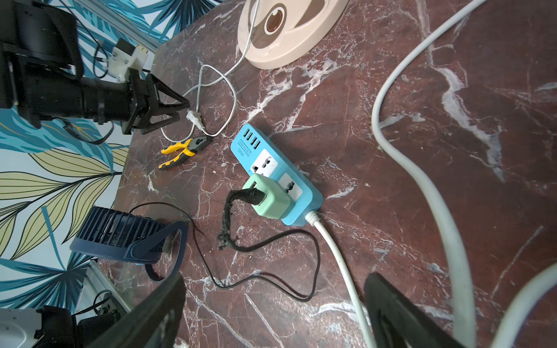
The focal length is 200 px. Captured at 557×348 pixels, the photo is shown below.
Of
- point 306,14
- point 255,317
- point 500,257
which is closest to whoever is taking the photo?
point 500,257

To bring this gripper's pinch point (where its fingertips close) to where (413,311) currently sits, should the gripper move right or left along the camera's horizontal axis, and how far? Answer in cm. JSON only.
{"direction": "right", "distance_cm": 4.8}

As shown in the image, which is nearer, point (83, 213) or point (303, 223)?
point (303, 223)

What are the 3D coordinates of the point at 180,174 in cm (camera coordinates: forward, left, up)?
(43.4, 20.6, -0.7)

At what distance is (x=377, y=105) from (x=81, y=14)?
34.44 inches

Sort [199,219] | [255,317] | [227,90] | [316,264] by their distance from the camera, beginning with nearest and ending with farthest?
[316,264] < [255,317] < [199,219] < [227,90]

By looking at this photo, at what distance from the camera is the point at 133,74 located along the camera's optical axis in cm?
30.7

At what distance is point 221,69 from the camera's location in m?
0.430

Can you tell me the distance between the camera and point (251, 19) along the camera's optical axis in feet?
1.175

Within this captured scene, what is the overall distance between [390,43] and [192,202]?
39.3cm

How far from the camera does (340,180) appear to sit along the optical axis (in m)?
0.231

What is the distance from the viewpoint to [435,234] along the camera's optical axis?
0.173 m

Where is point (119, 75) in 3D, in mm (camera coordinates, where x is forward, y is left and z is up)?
(336, 265, 154)

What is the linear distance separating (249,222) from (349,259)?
0.146m

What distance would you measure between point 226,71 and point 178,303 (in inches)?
16.50

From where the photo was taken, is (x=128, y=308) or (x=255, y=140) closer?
(x=255, y=140)

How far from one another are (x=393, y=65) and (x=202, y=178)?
346 millimetres

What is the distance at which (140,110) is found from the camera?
32.1 centimetres

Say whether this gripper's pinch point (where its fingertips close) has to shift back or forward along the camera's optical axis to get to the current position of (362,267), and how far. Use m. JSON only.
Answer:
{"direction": "forward", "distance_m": 0.105}

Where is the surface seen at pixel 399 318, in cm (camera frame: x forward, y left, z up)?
(7.1, -4.6, -5.0)

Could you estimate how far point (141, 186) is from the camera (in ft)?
1.755

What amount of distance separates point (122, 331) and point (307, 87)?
294 millimetres

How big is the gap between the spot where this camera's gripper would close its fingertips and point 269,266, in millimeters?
178

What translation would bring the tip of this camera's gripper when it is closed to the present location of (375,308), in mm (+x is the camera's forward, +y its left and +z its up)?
(-9, -45, -6)

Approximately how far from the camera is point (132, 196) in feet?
1.823

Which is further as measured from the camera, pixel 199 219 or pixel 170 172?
pixel 170 172

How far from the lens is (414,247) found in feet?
0.588
